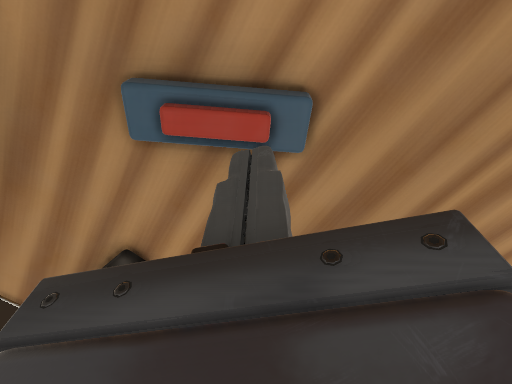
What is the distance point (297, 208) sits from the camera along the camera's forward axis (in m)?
0.282

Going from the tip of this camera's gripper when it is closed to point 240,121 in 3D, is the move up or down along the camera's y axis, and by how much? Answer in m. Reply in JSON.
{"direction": "up", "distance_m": 0.035}

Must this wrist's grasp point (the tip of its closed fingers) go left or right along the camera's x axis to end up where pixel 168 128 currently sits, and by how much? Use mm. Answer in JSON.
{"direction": "left", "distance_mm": 63}

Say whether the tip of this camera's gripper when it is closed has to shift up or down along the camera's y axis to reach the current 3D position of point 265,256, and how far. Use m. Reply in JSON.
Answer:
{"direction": "down", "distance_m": 0.030}

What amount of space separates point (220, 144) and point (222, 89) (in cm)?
4.1

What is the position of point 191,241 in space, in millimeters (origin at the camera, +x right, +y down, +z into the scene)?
(-72, 55, 312)

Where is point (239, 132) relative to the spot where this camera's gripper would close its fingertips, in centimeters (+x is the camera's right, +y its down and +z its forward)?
(-1.2, -2.8, 4.9)

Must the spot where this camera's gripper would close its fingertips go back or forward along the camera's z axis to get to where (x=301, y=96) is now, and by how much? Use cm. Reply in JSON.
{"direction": "forward", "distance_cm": 4.7}

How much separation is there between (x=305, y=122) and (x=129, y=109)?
0.429 ft

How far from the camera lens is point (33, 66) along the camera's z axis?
0.698ft

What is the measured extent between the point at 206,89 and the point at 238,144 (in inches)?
1.83

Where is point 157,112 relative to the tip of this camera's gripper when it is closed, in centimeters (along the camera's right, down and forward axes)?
(-7.3, -4.4, 5.3)

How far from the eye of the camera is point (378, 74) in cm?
21.0

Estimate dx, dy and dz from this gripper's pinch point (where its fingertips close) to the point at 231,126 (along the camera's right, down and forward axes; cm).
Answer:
(-1.7, -3.2, 4.7)

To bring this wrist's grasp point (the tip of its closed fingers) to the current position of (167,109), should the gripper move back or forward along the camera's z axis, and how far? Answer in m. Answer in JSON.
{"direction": "forward", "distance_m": 0.042}

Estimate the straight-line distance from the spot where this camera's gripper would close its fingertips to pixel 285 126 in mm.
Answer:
69

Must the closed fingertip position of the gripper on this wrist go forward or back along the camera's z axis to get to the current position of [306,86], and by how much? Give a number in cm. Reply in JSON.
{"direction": "forward", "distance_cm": 6.1}

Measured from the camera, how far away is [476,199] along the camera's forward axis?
27.1 cm

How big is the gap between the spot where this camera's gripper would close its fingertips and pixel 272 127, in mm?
67

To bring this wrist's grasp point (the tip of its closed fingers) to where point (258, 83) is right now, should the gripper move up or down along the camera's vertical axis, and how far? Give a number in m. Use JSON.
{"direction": "up", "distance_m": 0.068}
